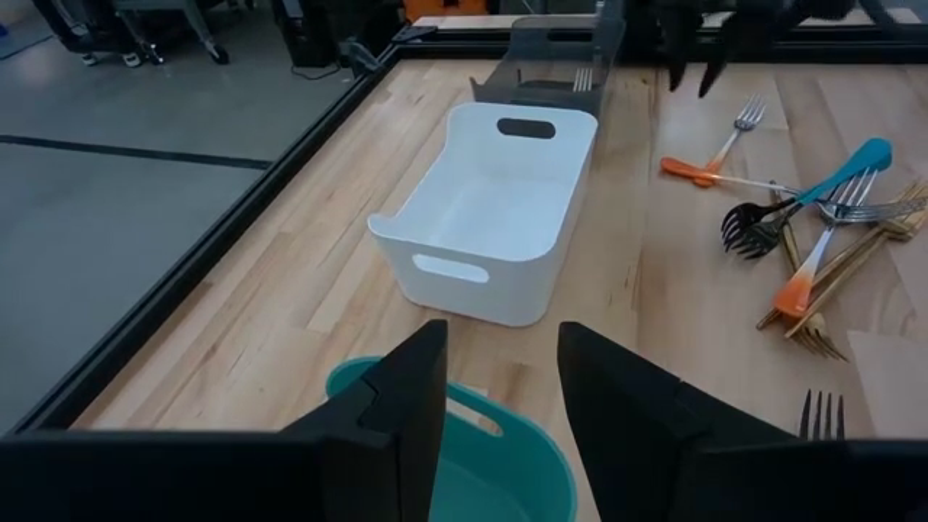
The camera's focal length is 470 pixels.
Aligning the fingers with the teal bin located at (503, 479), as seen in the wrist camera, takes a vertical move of 149 mm down.
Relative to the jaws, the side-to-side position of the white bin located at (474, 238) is 4 mm to the left.
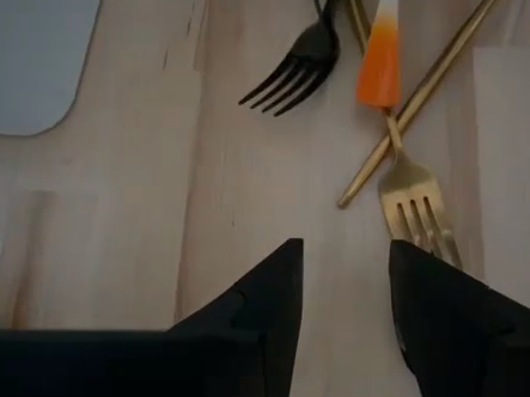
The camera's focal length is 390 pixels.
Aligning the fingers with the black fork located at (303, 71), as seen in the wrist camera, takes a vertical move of 47 mm up.
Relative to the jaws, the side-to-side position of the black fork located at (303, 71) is 18 mm to the left.
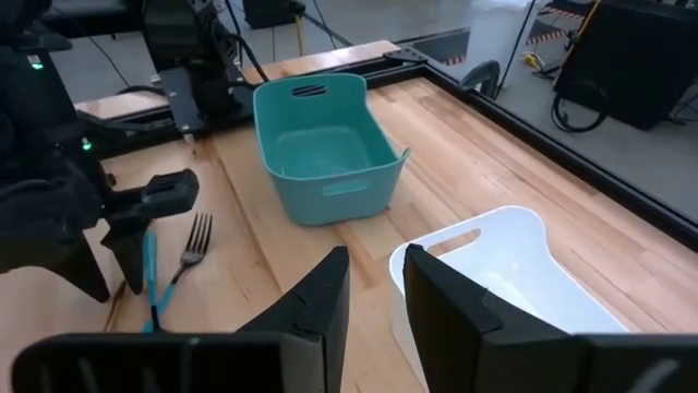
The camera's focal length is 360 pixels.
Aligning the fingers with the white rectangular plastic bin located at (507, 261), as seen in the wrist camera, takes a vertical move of 111 mm down.
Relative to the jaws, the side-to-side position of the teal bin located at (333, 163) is 28 mm to the left.
